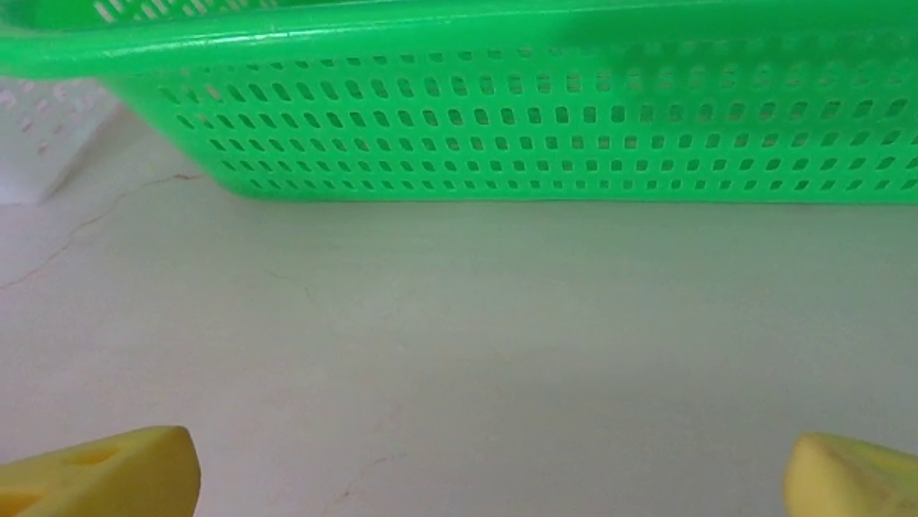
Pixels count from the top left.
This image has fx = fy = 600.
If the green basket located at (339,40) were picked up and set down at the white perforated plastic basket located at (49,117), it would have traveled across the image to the left.
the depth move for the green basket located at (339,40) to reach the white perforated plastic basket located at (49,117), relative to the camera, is farther
